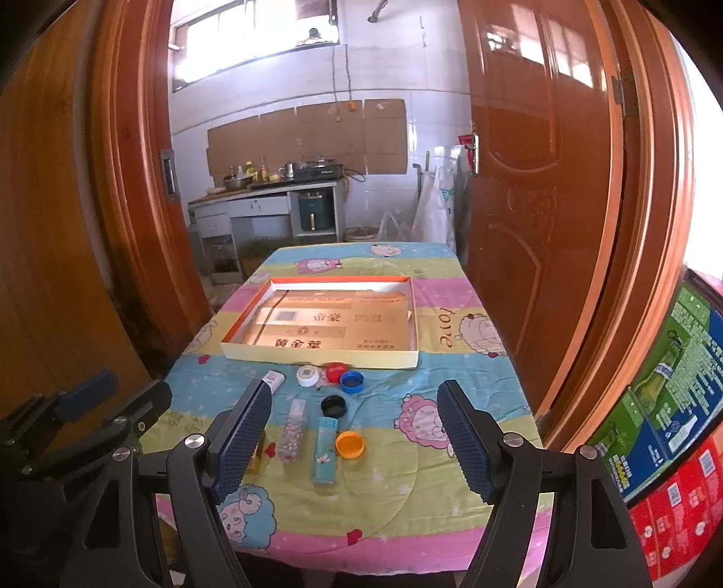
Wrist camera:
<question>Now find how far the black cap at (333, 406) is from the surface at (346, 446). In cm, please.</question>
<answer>~5.8 centimeters.</answer>
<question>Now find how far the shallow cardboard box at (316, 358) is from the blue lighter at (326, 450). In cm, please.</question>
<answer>~14.6 centimeters.</answer>
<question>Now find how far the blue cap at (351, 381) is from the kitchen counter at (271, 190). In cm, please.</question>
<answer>~173.2 centimeters.</answer>
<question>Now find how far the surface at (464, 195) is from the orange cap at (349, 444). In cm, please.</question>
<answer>~180.2 centimeters.</answer>
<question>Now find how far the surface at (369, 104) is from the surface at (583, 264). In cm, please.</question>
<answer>~209.0 centimeters.</answer>
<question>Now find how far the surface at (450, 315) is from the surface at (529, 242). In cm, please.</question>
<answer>~44.2 centimeters.</answer>
